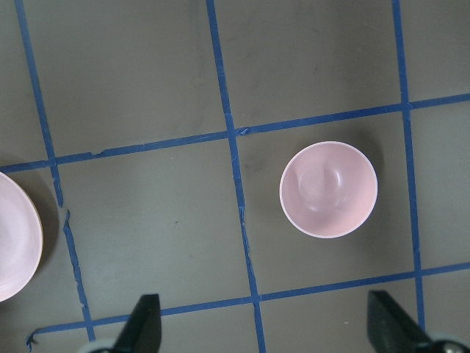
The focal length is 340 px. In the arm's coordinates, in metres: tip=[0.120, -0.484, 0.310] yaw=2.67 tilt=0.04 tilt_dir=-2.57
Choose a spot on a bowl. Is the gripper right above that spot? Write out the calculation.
Bowl: pixel (329, 189)
Going straight down, the gripper lands at: (243, 203)
Error right in the picture ≈ 0.117 m
Error up in the picture ≈ 0.017 m
Picture right, in the arm's axes = (cos(yaw), sin(yaw)) = (cos(2.67), sin(2.67)) = (-0.891, 0.454)
Picture up, in the arm's axes = (-sin(yaw), cos(yaw)) = (-0.454, -0.891)
Move = error right · picture right + error up · picture up = 0.117 · (-0.891, 0.454) + 0.017 · (-0.454, -0.891) = (-0.112, 0.038) m
New position = tip + move = (0.120, -0.484) + (-0.112, 0.038) = (0.008, -0.446) m
Length of the move = √((-0.112)² + 0.038²) = 0.118 m
Lined up (within 0.02 m)? 0.118 ≥ 0.02, so no
